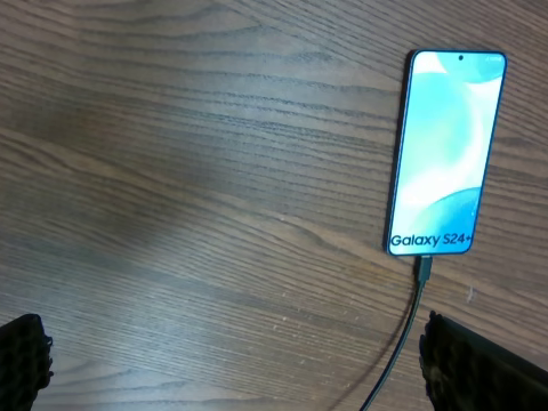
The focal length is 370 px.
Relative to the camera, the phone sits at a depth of 10.6 inches.
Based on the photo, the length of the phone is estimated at 6.2 inches.
